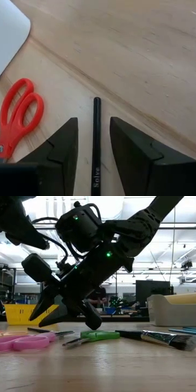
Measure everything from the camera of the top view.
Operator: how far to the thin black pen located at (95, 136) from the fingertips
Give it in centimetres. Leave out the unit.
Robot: 1.5
